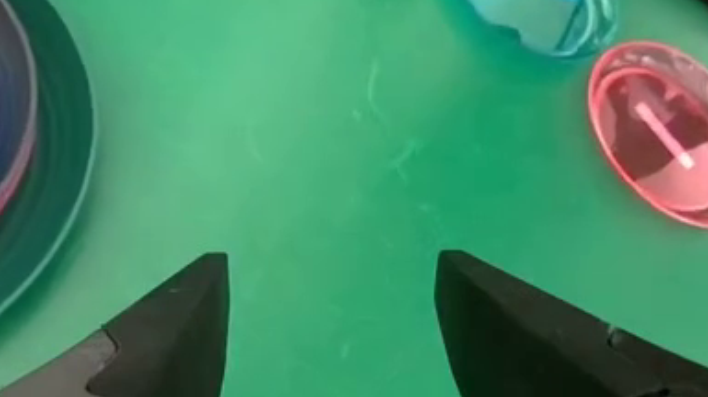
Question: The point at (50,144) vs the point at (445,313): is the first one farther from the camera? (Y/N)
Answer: Y

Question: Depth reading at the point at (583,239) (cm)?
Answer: 43.6

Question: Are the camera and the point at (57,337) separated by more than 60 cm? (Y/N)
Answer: N

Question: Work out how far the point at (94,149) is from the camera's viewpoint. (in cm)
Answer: 28.5

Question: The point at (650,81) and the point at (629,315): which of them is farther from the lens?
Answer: point at (650,81)

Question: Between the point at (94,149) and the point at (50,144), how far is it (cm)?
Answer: 2.1

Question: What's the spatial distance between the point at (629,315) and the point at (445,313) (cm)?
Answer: 37.1

